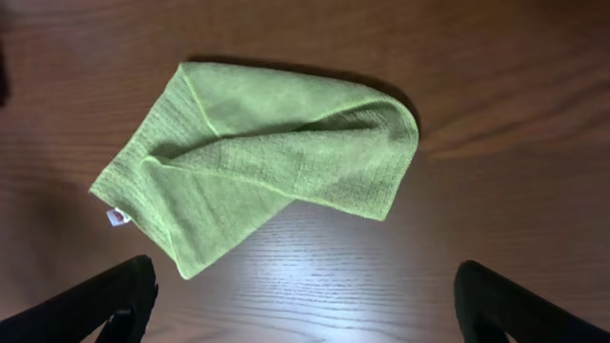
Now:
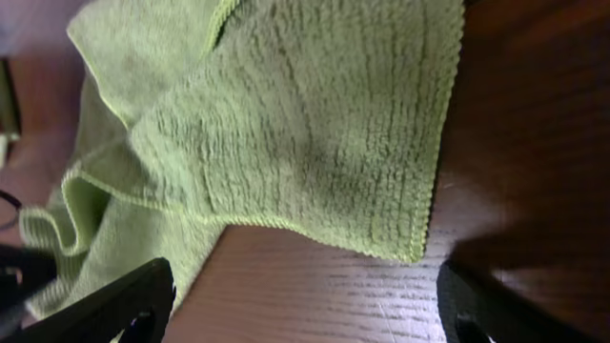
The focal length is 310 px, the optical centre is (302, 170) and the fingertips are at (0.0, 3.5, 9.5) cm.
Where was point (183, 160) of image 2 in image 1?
[288, 166]
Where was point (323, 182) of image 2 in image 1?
[354, 188]
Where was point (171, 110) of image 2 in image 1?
[290, 144]
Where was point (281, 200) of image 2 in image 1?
[328, 193]
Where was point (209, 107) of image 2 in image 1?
[314, 149]
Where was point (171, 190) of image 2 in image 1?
[265, 176]
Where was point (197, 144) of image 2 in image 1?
[299, 162]
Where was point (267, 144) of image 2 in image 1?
[333, 170]
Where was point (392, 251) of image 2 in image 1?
[376, 216]
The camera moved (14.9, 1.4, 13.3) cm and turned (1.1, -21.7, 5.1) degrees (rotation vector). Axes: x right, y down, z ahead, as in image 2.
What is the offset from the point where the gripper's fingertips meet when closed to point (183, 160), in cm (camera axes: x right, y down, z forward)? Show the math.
Same point in image 1: (288, 166)
Lens distortion: small
Without the rotation = (288, 166) rotated by (-1.1, 21.7, -5.1) degrees = (409, 168)
Shift in x = 409 - 183 = 226 px
Pixels from centre = 409 - 302 = 107 px
Depth = (focal length * move right - pixels from centre * move ahead) / shift = (310 * 14.9 - 107 * 13.3) / 226 = (4619 - 1423.1) / 226 = 3195.9 / 226 = 14.1 cm
Right of the camera = (x - centre x) * depth / focal length = (183 - 302) * 14.1 / 310 = -5.4 cm
Down from the camera = (y - centre y) * depth / focal length = (160 - 170) * 14.1 / 310 = -0.5 cm
Offset = (right, down, depth) - fingertips = (-5.4, -0.5, 14.1) - (0.0, 3.5, 9.5) = (-5.4, -4.0, 4.6) cm
Between the fingers? no
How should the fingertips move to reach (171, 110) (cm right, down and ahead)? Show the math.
Same point in image 1: (290, 144)
Lens distortion: small
Without the rotation = (290, 144) rotated by (-1.1, 21.7, -5.1) degrees = (409, 144)
Shift in x = 409 - 171 = 238 px
Pixels from centre = 409 - 302 = 107 px
Depth = (focal length * move right - pixels from centre * move ahead) / shift = (310 * 14.9 - 107 * 13.3) / 238 = (4619 - 1423.1) / 238 = 3195.9 / 238 = 13.4 cm
Right of the camera = (x - centre x) * depth / focal length = (171 - 302) * 13.4 / 310 = -5.7 cm
Down from the camera = (y - centre y) * depth / focal length = (110 - 170) * 13.4 / 310 = -2.6 cm
Offset = (right, down, depth) - fingertips = (-5.7, -2.6, 13.4) - (0.0, 3.5, 9.5) = (-5.7, -6.1, 3.9) cm
Between the fingers? no
